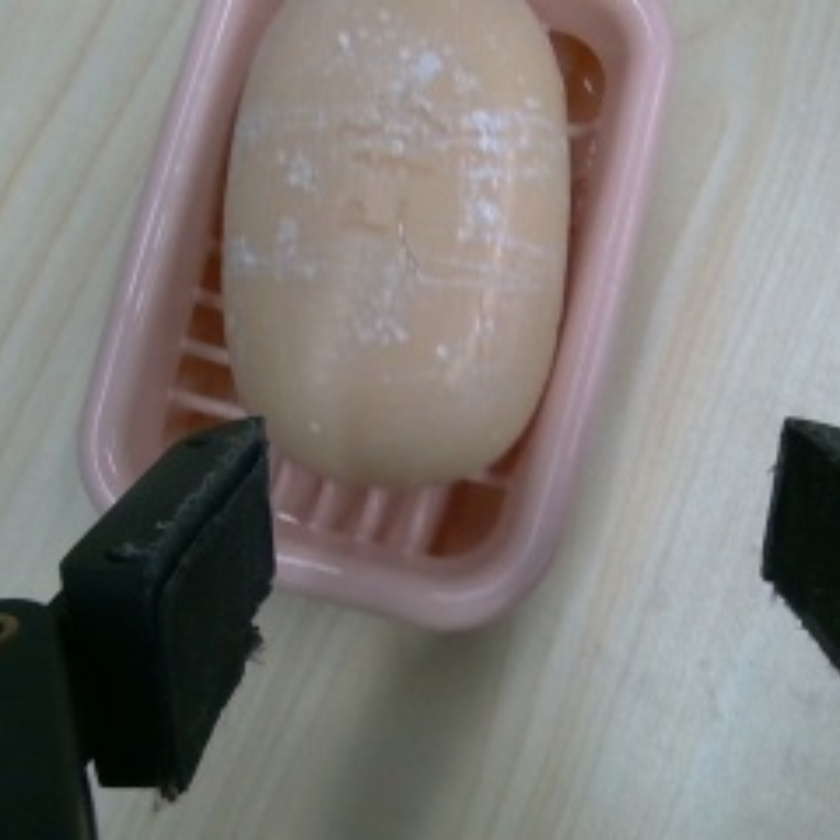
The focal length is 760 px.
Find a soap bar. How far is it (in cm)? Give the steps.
Position in the image: (397, 201)
Opposite edges: (225, 243), (565, 243)
Span in the image = 565 - 225 = 340 px
Actual span ≈ 5.4 cm
Distance = focal length × actual span / span in the image = 760 × 5.4 / 340 = 12.1 cm
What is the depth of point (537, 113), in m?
0.12
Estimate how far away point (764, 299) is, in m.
0.16
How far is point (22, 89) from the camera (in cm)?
16.7
